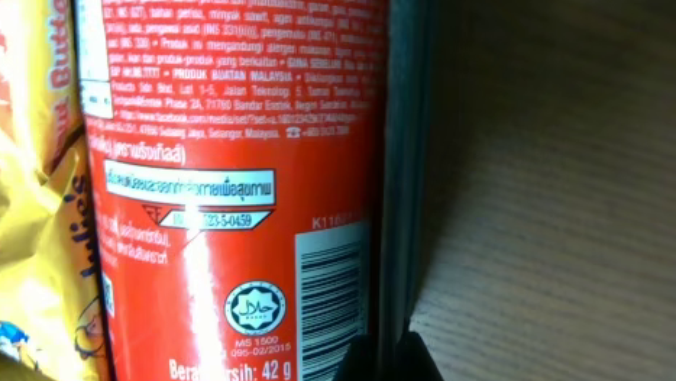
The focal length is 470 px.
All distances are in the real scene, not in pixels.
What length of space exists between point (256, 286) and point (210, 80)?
1.58 inches

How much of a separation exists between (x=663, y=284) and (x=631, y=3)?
86mm

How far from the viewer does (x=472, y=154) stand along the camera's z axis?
14.1 cm

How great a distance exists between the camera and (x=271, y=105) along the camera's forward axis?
9.0 cm

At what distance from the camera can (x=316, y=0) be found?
0.295ft

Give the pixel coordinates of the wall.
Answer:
(406, 128)

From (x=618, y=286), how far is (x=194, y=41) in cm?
14.0

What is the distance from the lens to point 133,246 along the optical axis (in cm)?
9.8

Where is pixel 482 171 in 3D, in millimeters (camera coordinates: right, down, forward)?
(45, -6, 142)

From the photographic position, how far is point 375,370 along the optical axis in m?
0.081

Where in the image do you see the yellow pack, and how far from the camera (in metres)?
(7, 229), 0.121 metres

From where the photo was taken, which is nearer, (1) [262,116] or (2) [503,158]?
(1) [262,116]

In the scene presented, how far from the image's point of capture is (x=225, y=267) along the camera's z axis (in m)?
0.093

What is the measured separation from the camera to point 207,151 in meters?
0.090

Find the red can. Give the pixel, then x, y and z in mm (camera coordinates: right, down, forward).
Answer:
(233, 157), at (-19, -6, 90)

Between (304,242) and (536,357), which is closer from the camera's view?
(304,242)

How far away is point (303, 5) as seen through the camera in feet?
0.292

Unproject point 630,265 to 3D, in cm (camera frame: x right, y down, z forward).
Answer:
(9.2, 2.4, 14.0)
